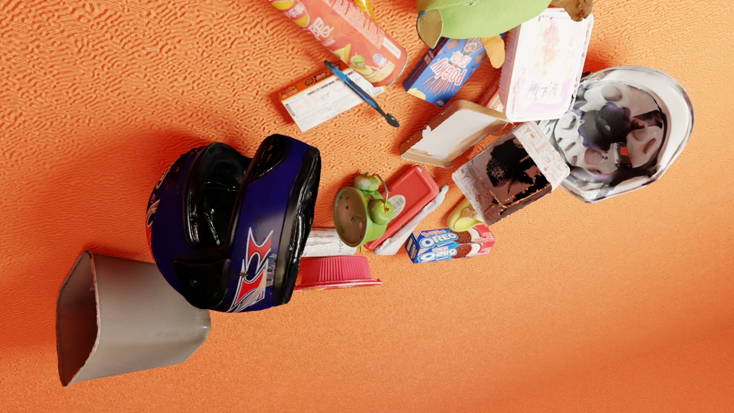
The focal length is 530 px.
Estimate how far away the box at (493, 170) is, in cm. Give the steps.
Edge pixels: (459, 100), (521, 208)
True size ≈ 22.7 cm
Size in pixels = √((521 − 459)² + (208 − 100)²) = 125 px
Depth = focal length × true size / size in pixels = 530 × 22.7 / 125 = 96.2 cm
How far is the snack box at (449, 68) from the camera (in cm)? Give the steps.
Edge pixels: (477, 37), (424, 100)
True size ≈ 13.0 cm
Size in pixels = √((477 − 424)² + (100 − 37)²) = 82 px
Depth = focal length × true size / size in pixels = 530 × 13.0 / 82 = 84.0 cm
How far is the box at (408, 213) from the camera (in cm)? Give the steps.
Edge pixels: (430, 176), (365, 248)
True size ≈ 19.6 cm
Size in pixels = √((430 − 365)² + (248 − 176)²) = 97 px
Depth = focal length × true size / size in pixels = 530 × 19.6 / 97 = 107.1 cm
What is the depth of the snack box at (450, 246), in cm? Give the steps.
Edge pixels: (405, 249), (494, 238)
True size ≈ 21.2 cm
Size in pixels = √((494 − 405)² + (249 − 238)²) = 90 px
Depth = focal length × true size / size in pixels = 530 × 21.2 / 90 = 124.8 cm
